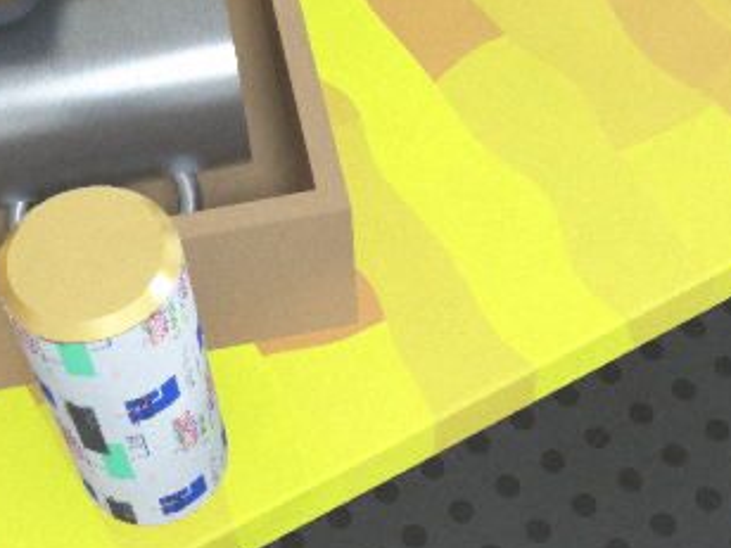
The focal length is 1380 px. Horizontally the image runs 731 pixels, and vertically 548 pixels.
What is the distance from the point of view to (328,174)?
472 mm

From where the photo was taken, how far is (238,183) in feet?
1.841

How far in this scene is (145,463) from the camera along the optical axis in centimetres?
44.0

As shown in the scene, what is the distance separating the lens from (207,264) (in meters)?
0.475

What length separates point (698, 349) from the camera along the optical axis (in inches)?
57.55

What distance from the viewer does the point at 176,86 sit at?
1.642 ft

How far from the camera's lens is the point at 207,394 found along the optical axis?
1.460 feet

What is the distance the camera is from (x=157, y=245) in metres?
0.386

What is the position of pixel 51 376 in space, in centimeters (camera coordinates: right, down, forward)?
(-9.1, 3.0, 39.8)

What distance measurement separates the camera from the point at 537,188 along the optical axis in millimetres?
559
